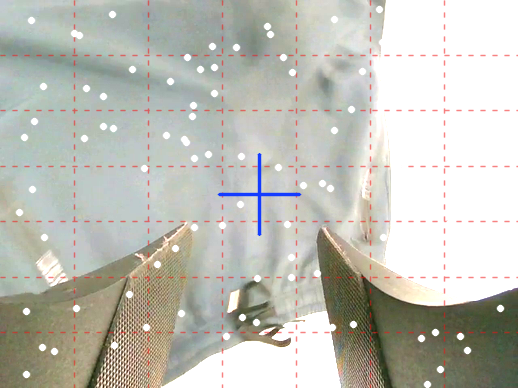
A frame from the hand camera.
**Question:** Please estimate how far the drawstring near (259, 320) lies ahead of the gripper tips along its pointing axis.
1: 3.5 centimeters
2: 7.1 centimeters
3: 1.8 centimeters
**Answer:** 1

